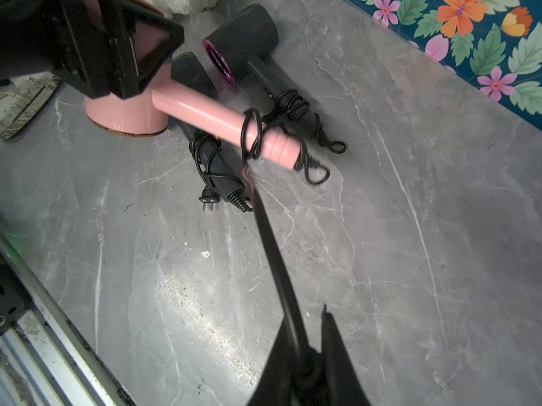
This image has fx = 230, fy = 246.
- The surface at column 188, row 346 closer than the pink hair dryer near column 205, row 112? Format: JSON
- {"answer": false}
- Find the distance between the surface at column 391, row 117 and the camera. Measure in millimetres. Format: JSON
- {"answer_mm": 377}
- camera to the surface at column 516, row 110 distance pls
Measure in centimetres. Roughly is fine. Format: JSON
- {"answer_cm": 33}
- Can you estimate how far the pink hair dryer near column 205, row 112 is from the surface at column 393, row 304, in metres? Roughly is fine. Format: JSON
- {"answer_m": 0.34}
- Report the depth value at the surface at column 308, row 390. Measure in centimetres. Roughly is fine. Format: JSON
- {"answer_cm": 7}
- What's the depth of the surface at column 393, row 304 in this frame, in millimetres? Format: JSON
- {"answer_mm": 313}
